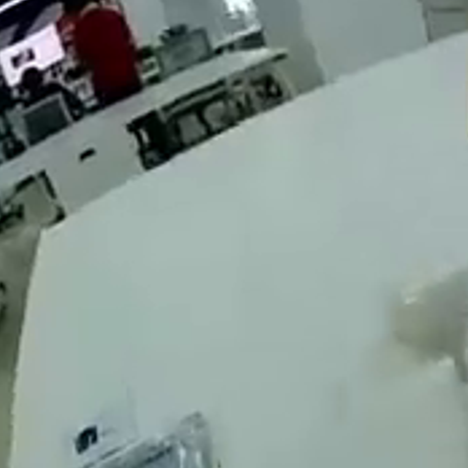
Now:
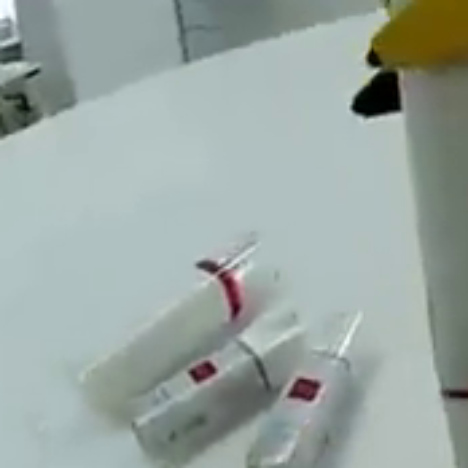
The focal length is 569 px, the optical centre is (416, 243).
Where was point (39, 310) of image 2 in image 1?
[337, 255]
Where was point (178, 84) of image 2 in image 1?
[441, 57]
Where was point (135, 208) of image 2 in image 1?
[425, 165]
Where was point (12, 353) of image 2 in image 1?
[312, 293]
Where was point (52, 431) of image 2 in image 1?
[362, 360]
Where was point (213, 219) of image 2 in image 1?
out of view
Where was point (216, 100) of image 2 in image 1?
out of view
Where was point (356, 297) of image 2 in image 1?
out of view
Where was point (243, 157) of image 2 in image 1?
out of view
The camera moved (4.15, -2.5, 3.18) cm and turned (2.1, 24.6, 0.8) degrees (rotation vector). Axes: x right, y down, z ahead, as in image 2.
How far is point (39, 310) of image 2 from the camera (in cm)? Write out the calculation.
Match in image 1: (337, 255)
Lens distortion: too large to triangulate
Depth by eye: about 39.9 cm
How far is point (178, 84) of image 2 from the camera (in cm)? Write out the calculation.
Match in image 1: (441, 57)
Lens distortion: too large to triangulate
Depth by eye: about 105.5 cm
